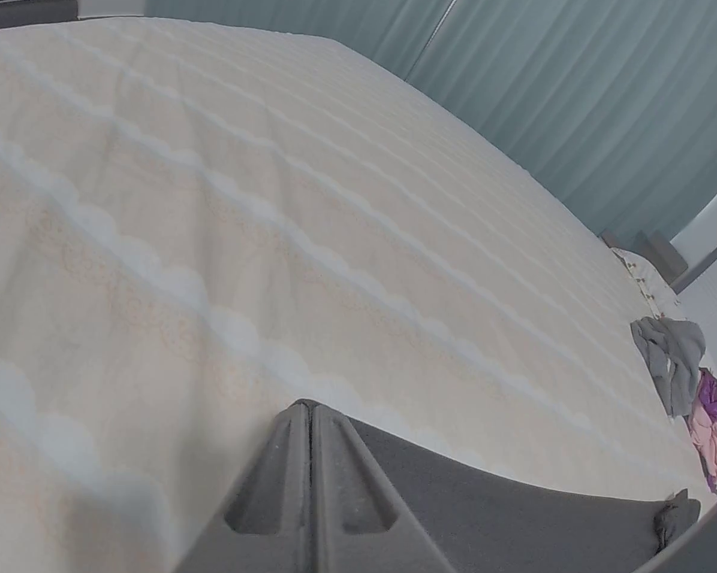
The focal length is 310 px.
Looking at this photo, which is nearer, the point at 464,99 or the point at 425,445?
the point at 425,445

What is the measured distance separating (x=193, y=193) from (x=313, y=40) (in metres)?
0.957

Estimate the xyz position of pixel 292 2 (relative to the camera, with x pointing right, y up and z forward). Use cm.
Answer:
(-26.6, 134.0, 108.8)

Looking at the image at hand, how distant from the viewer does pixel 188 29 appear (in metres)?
0.341

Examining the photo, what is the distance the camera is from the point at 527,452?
0.181 meters

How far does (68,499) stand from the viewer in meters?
0.059

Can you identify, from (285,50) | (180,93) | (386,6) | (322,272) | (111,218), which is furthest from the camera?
(386,6)

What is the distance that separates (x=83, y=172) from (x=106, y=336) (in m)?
0.100

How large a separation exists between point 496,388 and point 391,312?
0.301 feet

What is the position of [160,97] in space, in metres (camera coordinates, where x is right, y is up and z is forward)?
(-0.159, 0.154, 0.194)

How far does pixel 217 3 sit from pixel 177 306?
190.3cm

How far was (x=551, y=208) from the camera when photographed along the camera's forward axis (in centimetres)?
84.1

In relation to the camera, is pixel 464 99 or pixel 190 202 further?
pixel 464 99

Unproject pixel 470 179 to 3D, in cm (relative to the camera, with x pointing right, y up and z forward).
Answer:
(18.8, 17.2, 48.9)

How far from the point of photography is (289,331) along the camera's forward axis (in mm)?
143

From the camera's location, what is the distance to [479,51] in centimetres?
110.1

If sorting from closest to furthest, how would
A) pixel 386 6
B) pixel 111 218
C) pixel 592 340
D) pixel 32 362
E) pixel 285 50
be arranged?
pixel 32 362 < pixel 111 218 < pixel 592 340 < pixel 285 50 < pixel 386 6

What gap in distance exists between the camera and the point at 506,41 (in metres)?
1.045

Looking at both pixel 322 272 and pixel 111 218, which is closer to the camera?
pixel 111 218

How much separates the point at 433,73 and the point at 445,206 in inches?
48.63

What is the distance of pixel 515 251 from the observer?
1.271ft

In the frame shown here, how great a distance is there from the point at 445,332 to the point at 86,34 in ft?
1.540

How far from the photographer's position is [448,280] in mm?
249
